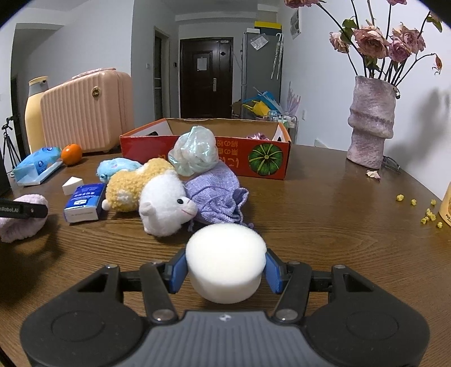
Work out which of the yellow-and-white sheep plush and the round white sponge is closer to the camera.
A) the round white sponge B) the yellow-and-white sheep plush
A
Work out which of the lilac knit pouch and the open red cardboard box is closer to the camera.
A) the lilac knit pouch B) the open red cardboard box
A
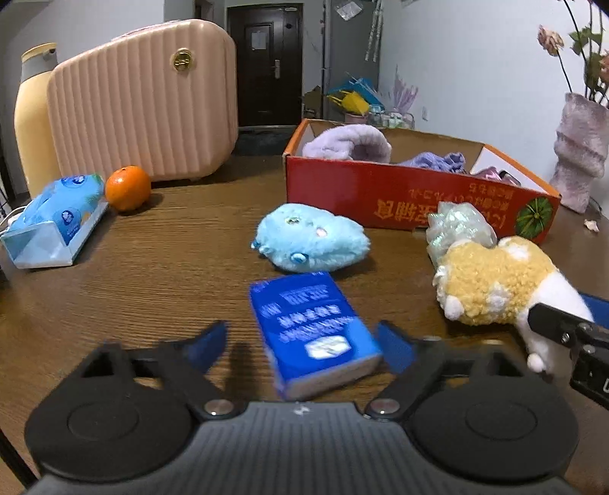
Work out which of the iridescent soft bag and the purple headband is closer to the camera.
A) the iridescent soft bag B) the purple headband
A
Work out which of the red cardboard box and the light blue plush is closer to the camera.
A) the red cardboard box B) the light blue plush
B
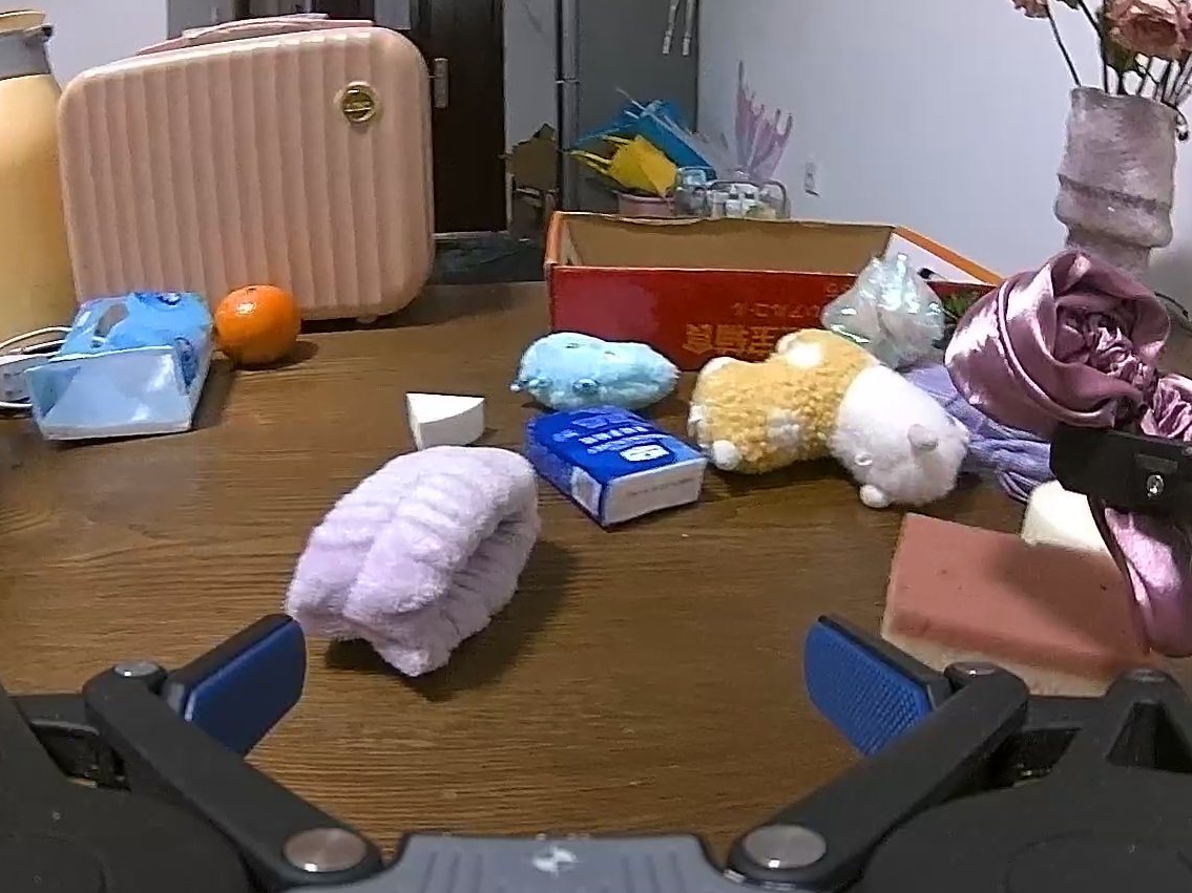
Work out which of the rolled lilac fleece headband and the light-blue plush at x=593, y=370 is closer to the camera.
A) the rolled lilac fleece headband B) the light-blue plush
A
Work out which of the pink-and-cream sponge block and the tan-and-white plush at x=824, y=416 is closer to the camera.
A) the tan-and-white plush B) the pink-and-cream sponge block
B
